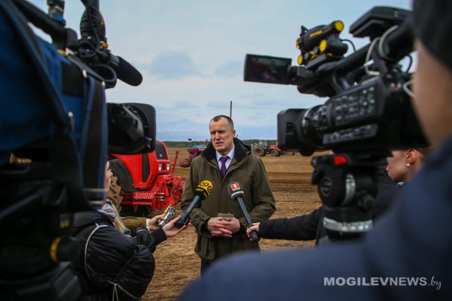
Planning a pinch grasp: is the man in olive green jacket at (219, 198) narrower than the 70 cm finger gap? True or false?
true
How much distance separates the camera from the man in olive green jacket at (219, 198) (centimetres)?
approx. 203.8 cm
